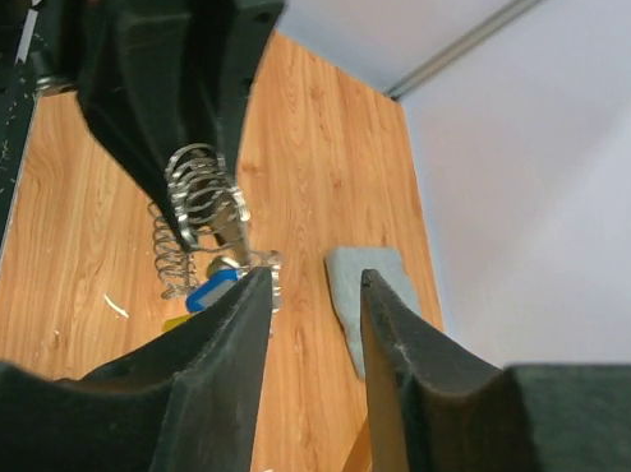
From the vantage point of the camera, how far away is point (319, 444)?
638mm

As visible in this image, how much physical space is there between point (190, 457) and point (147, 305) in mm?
511

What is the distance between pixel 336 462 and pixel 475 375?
2.073ft

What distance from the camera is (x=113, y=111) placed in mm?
209

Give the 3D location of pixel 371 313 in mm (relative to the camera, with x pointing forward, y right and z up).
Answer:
(114, 13, -18)

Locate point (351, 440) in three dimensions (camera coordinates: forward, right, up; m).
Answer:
(0.674, 0.049, -0.274)

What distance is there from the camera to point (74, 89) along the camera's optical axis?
21.9cm

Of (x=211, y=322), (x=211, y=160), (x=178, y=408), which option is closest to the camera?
(x=178, y=408)

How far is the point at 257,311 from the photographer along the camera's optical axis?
12.9 cm

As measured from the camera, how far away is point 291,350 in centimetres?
66.2

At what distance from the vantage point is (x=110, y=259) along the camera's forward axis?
54.3cm

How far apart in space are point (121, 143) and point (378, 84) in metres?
0.99

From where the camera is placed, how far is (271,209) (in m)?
0.73

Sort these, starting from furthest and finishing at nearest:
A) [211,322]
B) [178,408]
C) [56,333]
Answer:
1. [56,333]
2. [211,322]
3. [178,408]

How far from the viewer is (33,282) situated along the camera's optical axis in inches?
19.12

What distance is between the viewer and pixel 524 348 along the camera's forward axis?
80.4cm

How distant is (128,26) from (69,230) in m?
0.43

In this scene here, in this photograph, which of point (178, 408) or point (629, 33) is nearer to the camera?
point (178, 408)

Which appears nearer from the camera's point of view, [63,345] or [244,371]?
[244,371]

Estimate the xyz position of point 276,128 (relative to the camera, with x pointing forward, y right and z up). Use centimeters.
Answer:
(80.6, -6.3, 17.6)

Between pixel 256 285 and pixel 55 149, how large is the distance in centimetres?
50.6

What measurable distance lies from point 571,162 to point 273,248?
0.52 metres
